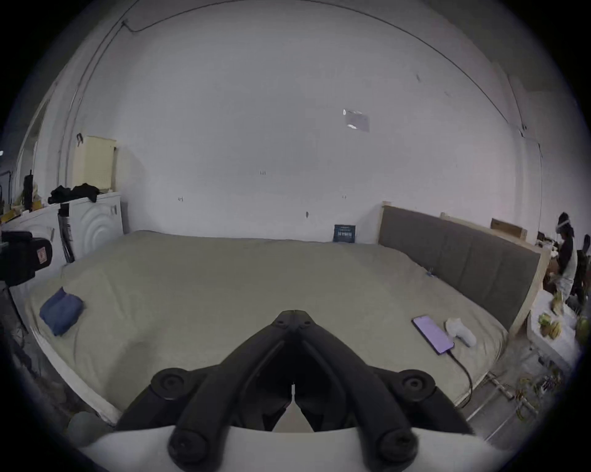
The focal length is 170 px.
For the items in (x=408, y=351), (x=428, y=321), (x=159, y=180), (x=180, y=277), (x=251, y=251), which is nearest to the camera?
(x=408, y=351)

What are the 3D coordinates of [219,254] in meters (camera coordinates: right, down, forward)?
(-0.401, 0.097, 0.859)

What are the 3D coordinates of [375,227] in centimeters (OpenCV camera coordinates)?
(66.6, -7.1, 135.3)

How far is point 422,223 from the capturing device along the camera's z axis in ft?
2.654

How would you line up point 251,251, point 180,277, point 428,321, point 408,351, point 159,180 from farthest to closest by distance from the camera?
point 159,180 > point 251,251 > point 180,277 > point 428,321 > point 408,351

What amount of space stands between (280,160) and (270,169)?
9.6 centimetres

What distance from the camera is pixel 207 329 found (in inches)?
14.68

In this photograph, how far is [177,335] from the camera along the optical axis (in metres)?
0.327

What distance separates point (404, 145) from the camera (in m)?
1.192

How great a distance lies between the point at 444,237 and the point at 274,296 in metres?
0.812

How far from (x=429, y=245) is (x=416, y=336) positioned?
1.815 feet

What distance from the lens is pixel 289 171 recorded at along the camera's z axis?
1.178 metres

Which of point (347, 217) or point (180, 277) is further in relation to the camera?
point (347, 217)

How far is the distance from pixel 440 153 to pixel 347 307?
1.811 meters

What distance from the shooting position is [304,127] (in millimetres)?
1104

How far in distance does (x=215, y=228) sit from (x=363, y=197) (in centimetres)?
115.6

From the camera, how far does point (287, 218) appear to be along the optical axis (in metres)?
1.261

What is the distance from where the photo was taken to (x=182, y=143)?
1.026 m

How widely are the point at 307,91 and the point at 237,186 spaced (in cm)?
90.4

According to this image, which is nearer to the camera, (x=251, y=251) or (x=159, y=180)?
(x=251, y=251)

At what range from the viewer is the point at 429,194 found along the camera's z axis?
4.363ft

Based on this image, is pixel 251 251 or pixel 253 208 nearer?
pixel 251 251

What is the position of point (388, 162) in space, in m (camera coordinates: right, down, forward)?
(0.765, -0.605, 1.223)
